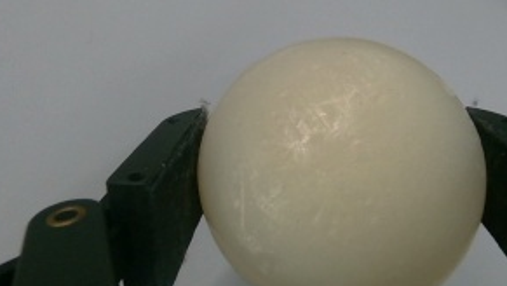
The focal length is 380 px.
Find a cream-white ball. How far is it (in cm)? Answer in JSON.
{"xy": [342, 157], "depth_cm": 7.3}
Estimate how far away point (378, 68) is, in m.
0.081
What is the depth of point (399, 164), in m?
0.073
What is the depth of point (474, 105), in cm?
19.9
